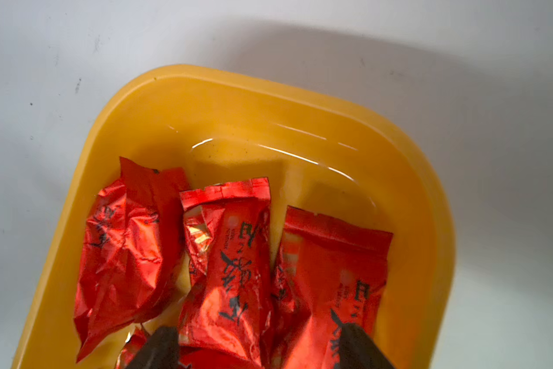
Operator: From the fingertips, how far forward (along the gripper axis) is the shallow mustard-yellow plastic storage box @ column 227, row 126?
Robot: 106 mm.
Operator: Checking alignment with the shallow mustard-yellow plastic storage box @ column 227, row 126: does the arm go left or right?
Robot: Left.
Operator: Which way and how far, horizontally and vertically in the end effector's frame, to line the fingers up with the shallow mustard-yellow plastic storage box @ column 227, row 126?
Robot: Left: 18 mm, then up: 33 mm.
